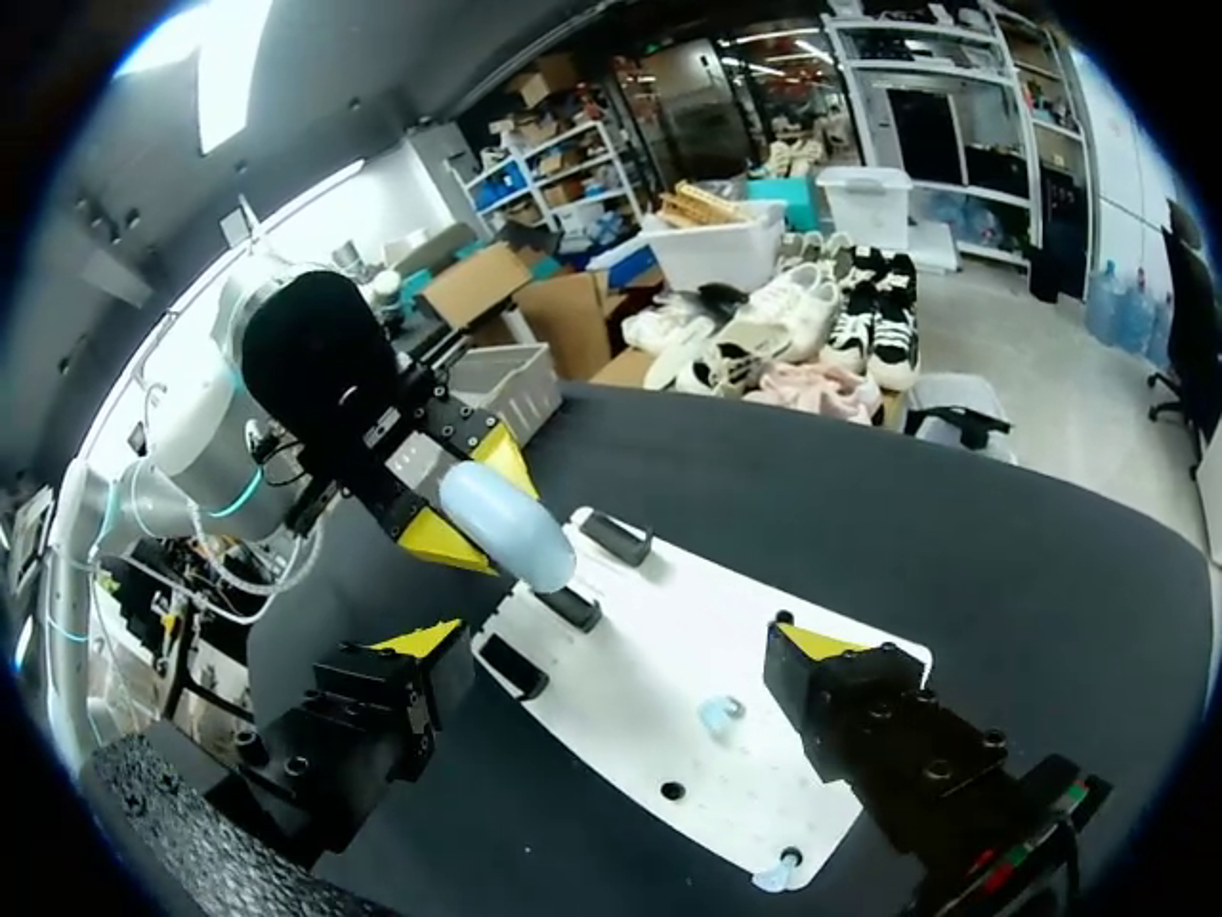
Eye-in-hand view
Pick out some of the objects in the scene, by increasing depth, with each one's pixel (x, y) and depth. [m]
- light blue plastic peg: [510, 526]; 0.126 m
- light blue plastic peg: [716, 715]; 0.176 m
- white board: [678, 629]; 0.248 m
- gray plastic crate: [518, 383]; 0.439 m
- black sneaker: [894, 362]; 0.592 m
- black sneaker: [850, 341]; 0.664 m
- white sneaker: [802, 300]; 0.759 m
- white plastic bin: [867, 203]; 0.812 m
- white plastic bin: [743, 256]; 0.950 m
- cardboard box: [478, 283]; 1.209 m
- cardboard box: [564, 312]; 1.526 m

